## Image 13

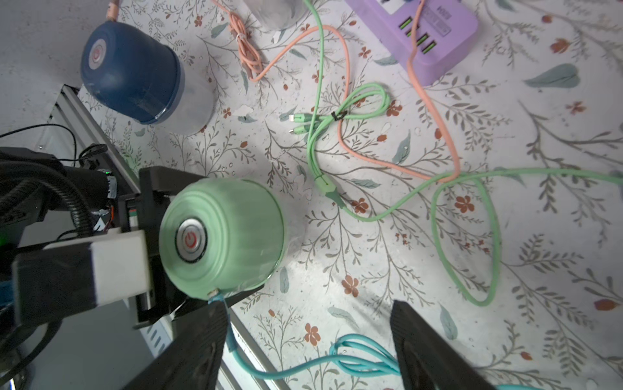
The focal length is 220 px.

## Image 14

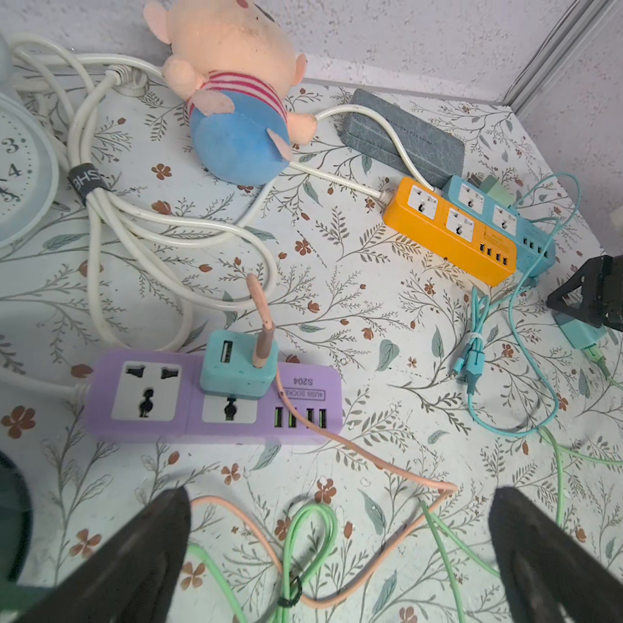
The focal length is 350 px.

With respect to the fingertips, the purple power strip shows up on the left side of the frame.
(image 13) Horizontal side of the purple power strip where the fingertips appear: left
